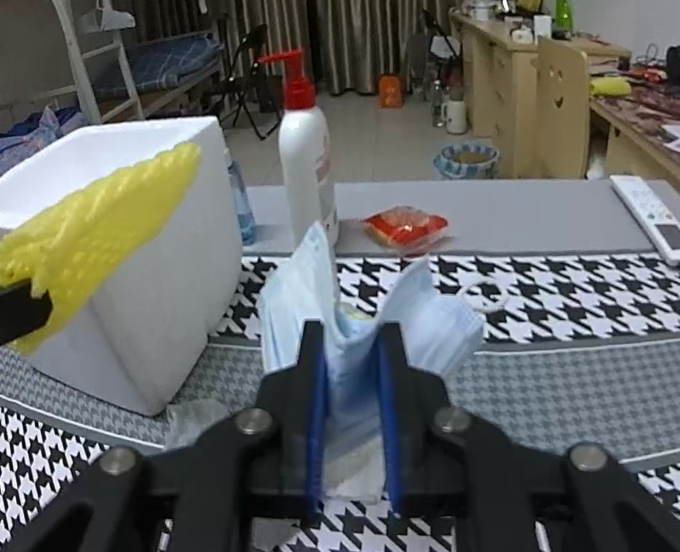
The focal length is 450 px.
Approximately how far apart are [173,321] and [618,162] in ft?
3.024

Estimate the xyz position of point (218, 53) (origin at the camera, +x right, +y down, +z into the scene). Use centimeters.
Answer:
(-103.0, -183.0, 331.4)

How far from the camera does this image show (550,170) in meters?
1.202

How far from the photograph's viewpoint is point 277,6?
3.274 m

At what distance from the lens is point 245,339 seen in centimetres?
36.4

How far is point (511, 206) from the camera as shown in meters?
0.489

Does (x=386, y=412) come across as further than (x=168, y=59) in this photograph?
No

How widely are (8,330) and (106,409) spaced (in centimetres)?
21.2

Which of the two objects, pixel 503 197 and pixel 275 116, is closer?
pixel 503 197

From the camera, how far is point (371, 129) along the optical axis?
2892mm

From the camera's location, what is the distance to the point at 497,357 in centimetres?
32.0

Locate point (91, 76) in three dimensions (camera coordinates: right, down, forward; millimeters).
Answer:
(-2016, -1527, 2932)

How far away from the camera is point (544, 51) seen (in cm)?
105.5

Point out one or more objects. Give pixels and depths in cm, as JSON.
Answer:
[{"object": "white pump bottle", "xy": [305, 159], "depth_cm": 38.2}, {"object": "red packet", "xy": [407, 227], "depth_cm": 43.3}, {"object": "table", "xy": [569, 307], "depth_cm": 35.0}, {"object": "white remote", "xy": [656, 218], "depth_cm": 40.5}]

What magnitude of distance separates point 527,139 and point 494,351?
1.641 metres

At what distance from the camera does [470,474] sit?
0.068 metres

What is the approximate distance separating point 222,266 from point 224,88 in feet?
10.087
